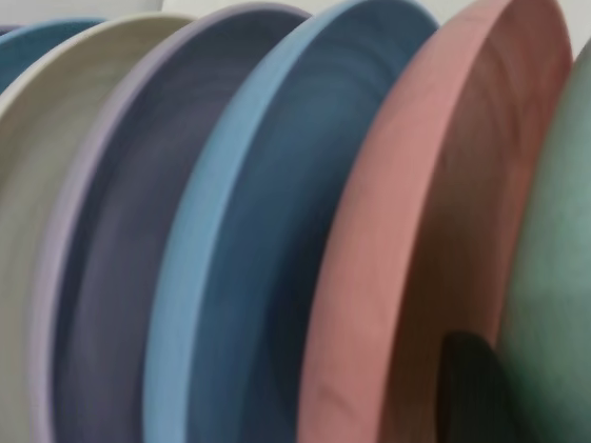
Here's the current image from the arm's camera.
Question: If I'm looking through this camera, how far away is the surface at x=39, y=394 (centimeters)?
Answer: 14.4

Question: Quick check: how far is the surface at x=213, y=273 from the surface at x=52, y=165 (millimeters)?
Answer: 94

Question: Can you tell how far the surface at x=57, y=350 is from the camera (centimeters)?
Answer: 14.8

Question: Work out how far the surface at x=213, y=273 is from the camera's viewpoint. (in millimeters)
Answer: 134

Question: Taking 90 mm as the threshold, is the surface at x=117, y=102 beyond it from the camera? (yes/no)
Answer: yes

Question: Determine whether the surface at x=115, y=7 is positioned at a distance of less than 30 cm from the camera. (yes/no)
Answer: no

